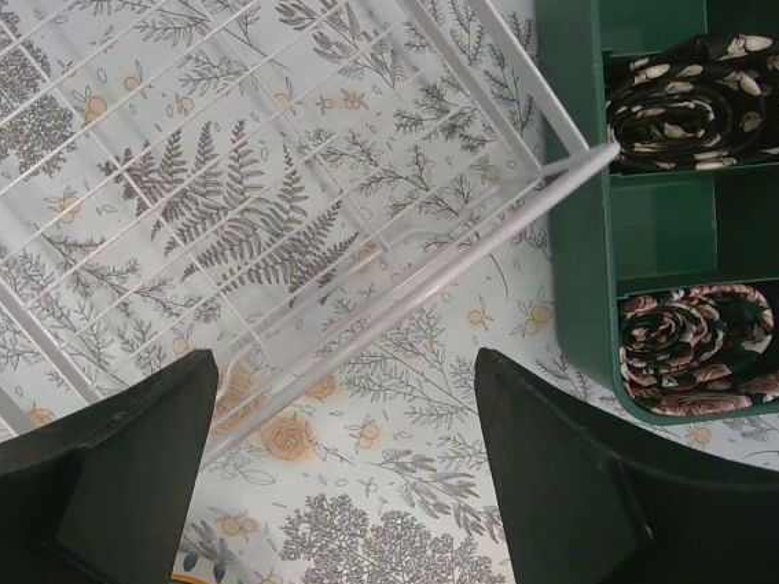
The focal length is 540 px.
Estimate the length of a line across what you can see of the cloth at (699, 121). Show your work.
Physical size: about 6.2 cm
Opposite edges: (696, 37), (701, 169)
Size in the image = sqrt((701 - 696)^2 + (169 - 37)^2) = 132 px
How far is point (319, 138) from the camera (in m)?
0.324
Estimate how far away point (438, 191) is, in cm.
33.1
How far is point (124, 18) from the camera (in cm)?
31.2
